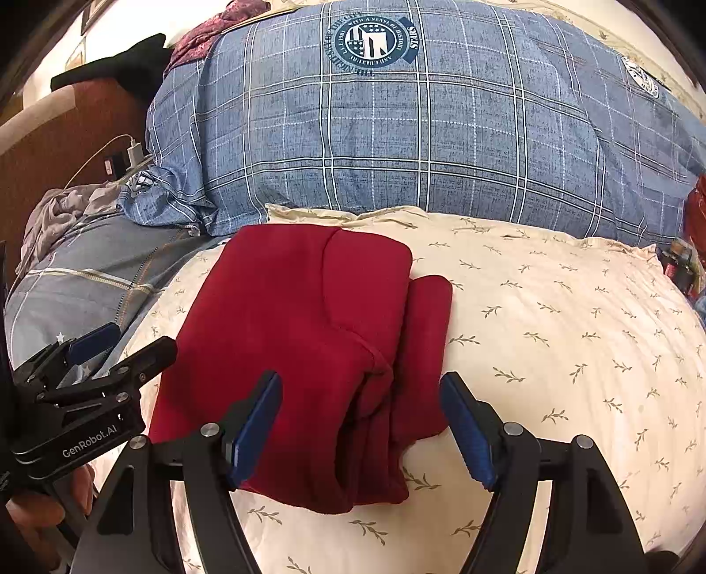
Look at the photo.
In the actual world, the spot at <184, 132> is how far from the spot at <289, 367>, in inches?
Approximately 22.0 inches.
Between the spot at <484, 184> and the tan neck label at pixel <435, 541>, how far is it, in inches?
No tan neck label in this image.
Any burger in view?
No.
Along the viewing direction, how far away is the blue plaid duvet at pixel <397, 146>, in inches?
Approximately 14.7 inches.
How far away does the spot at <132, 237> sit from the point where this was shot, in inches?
Approximately 14.4 inches.
